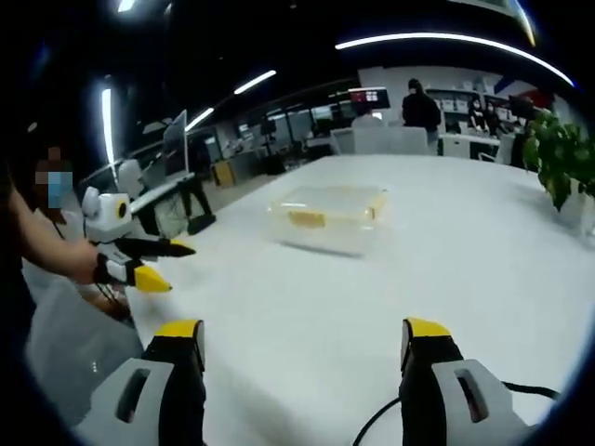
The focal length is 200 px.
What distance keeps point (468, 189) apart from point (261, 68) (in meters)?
5.228

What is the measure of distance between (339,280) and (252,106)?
555.5 cm

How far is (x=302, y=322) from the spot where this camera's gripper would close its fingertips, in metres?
0.092

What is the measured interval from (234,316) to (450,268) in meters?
0.298

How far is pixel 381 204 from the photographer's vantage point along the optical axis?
282 mm

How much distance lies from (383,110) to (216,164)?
4088 millimetres

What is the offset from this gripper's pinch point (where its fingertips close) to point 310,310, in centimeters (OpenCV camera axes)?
(0.0, 4.1, 9.1)

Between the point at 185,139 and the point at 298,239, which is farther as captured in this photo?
the point at 185,139

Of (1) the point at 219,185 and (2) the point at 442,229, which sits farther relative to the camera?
(1) the point at 219,185

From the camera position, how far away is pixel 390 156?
922 mm

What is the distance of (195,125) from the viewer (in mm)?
4611

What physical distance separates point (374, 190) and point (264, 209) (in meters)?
0.334

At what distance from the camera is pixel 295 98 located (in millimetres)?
4286

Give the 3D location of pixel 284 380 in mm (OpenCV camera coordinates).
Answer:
(-15, 142, 145)

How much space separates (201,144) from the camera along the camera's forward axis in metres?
4.751

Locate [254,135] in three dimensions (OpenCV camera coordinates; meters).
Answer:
(-1.234, -2.531, 4.809)

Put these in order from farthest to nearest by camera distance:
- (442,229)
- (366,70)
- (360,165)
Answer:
(366,70) > (360,165) > (442,229)

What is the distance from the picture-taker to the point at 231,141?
4881 millimetres

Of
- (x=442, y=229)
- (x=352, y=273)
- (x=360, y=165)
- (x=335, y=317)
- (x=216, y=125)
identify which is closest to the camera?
(x=335, y=317)

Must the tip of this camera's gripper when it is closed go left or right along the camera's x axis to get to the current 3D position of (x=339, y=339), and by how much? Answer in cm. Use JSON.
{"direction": "right", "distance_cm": 2.9}

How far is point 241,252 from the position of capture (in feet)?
1.217

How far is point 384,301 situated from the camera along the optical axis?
203 millimetres

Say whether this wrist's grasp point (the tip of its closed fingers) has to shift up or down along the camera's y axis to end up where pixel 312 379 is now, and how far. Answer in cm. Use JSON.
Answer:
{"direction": "down", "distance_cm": 8.2}

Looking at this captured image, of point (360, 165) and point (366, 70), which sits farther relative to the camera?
point (366, 70)

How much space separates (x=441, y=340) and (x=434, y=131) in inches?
108.60

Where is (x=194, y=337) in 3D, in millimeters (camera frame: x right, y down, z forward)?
(-50, 52, 74)

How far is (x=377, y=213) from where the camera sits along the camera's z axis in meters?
0.262
